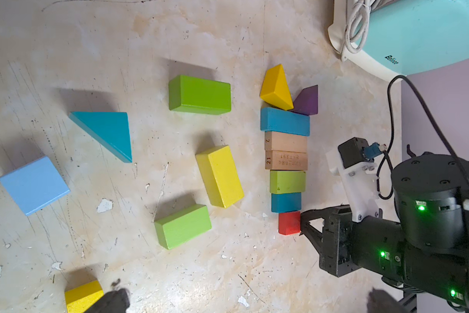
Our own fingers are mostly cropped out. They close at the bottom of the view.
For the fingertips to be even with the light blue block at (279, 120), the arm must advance 278 mm.
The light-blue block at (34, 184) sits 179 mm from the camera.
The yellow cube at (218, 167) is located 186 mm from the end effector's fingertips.
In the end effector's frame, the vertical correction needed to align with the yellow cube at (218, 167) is 42 mm down.
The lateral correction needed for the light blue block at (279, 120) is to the right.
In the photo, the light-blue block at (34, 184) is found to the left of the gripper.
